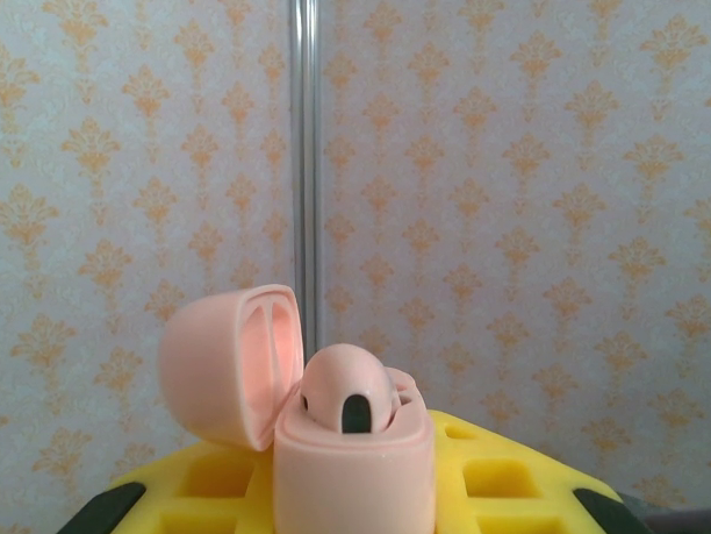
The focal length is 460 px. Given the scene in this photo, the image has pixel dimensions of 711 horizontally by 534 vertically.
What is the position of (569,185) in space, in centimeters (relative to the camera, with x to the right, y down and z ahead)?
(27.2, -10.3, 58.1)

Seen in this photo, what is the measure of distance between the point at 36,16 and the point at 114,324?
30.5 cm

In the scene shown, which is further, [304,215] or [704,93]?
[304,215]

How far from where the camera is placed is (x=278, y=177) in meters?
0.716

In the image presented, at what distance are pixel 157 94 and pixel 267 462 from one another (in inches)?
21.29

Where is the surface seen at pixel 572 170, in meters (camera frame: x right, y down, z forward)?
(0.273, -0.122, 0.576)

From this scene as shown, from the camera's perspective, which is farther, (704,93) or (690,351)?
(690,351)

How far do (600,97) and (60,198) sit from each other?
605 mm

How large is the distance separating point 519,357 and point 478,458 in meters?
0.637

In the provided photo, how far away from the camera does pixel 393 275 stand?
73.1 cm

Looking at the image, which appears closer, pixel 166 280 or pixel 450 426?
pixel 450 426

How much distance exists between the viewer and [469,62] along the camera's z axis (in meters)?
0.608

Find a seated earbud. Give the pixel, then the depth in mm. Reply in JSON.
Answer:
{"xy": [339, 393], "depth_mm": 58}

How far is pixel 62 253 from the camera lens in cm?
44.6

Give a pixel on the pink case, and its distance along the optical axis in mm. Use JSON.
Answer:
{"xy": [351, 481], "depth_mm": 51}

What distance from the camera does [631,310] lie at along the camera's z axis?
0.575 metres

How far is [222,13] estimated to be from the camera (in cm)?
57.4

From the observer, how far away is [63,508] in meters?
0.480

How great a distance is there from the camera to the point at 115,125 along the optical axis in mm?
475
